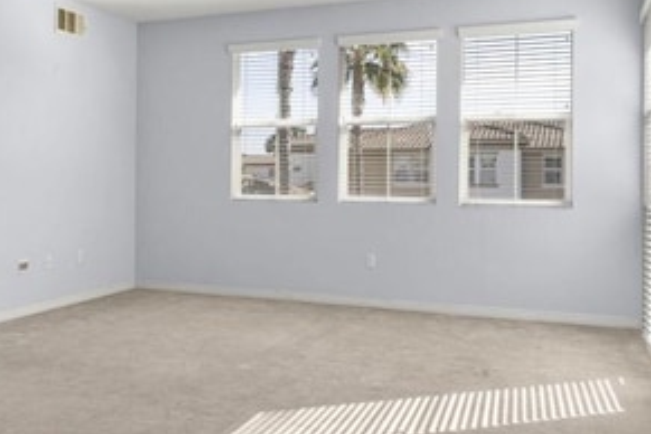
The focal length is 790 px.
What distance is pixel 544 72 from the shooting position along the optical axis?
6440 mm

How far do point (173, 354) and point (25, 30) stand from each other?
3016 millimetres

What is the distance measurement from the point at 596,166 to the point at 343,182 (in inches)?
83.3

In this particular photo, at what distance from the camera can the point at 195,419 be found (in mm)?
3851

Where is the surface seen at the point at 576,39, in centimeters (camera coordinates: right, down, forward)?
(195, -140, 628)

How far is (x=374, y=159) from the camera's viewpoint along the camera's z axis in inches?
278

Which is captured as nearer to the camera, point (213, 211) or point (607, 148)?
point (607, 148)

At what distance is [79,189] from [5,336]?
1797mm

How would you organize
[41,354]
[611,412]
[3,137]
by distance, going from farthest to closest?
[3,137] → [41,354] → [611,412]

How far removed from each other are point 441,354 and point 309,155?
8.61 ft

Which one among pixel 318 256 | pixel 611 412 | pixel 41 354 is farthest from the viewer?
pixel 318 256

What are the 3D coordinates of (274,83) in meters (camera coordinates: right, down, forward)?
(-0.49, -1.25, 7.37)

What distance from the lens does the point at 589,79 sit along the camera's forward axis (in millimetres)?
6269

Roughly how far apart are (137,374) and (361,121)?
3.31m

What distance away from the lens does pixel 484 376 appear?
4768 mm

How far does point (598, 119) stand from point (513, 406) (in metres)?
2.92

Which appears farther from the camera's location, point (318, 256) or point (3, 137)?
point (318, 256)

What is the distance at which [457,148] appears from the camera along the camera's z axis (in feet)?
22.0

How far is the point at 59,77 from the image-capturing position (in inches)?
262

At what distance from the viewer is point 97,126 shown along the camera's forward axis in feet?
23.7

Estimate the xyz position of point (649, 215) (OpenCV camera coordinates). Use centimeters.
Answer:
(217, -2, 552)

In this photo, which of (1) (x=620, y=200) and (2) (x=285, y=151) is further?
(2) (x=285, y=151)

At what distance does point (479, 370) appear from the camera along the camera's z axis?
492 centimetres
